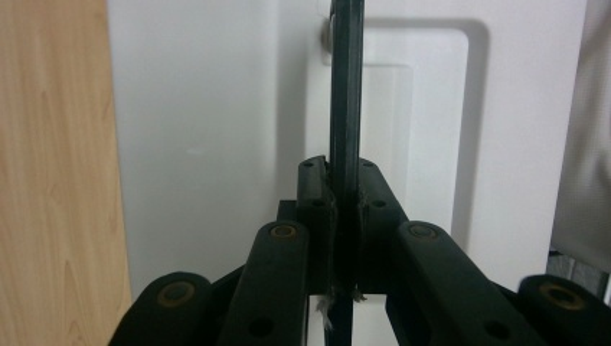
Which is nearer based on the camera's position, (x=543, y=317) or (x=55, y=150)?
(x=543, y=317)

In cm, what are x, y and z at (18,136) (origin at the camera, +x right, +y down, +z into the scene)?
(-28.5, -3.6, 30.9)

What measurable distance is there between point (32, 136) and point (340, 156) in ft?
1.181

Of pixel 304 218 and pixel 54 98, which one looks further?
pixel 54 98

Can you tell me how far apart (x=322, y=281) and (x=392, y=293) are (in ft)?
0.058

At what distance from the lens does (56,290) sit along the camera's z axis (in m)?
0.342

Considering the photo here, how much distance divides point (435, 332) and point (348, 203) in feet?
0.130

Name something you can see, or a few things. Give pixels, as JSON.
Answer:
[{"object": "handle bar", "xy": [343, 108]}]

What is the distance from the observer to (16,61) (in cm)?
29.6

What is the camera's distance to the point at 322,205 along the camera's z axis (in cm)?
8.2

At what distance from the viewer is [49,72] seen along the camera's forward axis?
0.297 meters

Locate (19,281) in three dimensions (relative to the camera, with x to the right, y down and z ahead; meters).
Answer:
(-0.312, 0.120, 0.340)

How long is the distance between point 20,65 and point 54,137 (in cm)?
7.2

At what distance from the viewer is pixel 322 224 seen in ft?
0.257

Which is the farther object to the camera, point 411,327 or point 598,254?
point 598,254

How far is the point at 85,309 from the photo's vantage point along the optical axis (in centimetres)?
34.6

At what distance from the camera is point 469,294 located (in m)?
0.055

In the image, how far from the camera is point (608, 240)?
0.308 m
